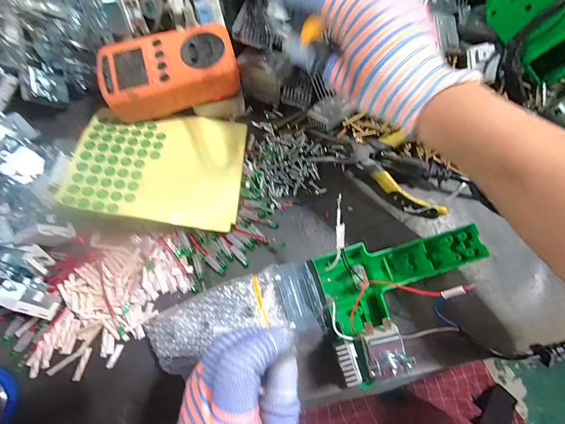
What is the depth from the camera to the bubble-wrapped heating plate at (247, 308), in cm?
27.0
